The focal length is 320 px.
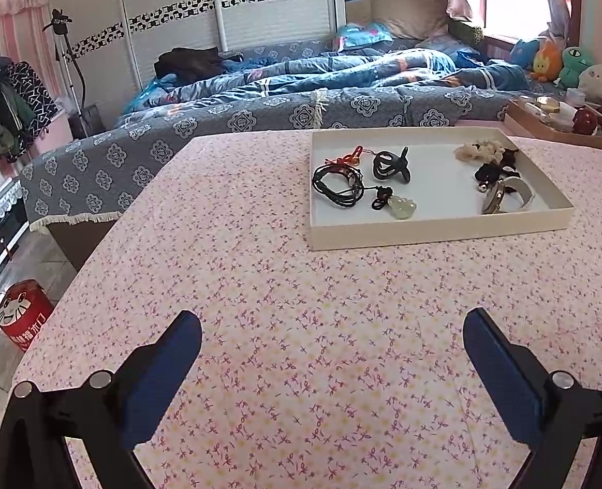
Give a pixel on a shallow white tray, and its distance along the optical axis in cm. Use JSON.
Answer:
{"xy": [434, 233], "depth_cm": 31.5}

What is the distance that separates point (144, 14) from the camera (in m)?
2.12

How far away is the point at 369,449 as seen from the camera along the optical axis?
0.606ft

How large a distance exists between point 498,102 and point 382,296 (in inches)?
32.44

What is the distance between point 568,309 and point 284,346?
0.28 metres

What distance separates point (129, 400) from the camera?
66mm

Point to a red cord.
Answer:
[349, 156]

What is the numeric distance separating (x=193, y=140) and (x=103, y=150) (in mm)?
509

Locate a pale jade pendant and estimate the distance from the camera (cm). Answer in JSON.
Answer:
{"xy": [400, 207], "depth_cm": 35.8}

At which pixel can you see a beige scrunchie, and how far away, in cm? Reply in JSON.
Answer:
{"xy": [477, 149], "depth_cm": 42.7}

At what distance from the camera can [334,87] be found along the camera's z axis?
131.9 cm

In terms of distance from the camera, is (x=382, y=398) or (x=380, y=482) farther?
(x=382, y=398)

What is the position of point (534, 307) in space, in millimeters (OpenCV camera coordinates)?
(219, 64, 241)

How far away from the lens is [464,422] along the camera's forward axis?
18.4cm

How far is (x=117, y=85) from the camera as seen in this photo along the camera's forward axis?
2.56 metres

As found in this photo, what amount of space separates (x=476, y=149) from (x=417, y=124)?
1.369ft

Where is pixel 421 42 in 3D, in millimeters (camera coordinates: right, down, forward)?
(892, -1543, 1962)

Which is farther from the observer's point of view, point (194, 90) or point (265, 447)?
point (194, 90)

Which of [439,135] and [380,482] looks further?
[439,135]

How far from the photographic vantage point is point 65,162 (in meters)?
0.91

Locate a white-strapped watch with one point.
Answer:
[507,197]

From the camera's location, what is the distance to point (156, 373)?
0.08 metres
